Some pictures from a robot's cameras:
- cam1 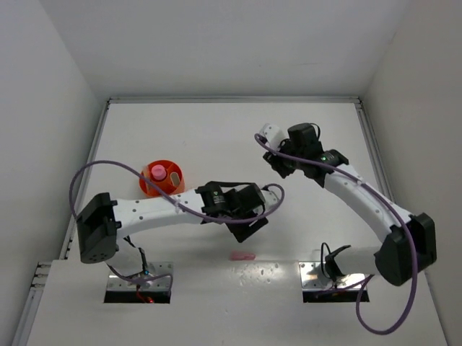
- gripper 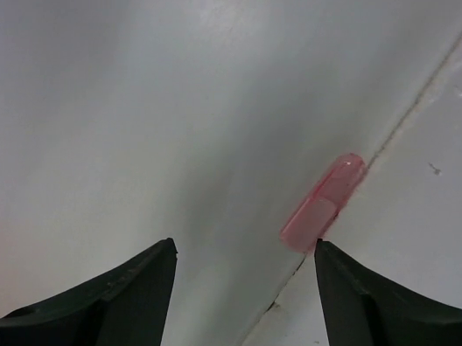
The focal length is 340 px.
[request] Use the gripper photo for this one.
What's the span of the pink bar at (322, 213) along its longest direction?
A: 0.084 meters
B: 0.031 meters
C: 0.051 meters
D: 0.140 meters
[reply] A
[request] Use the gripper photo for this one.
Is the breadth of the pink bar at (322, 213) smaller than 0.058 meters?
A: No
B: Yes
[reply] B
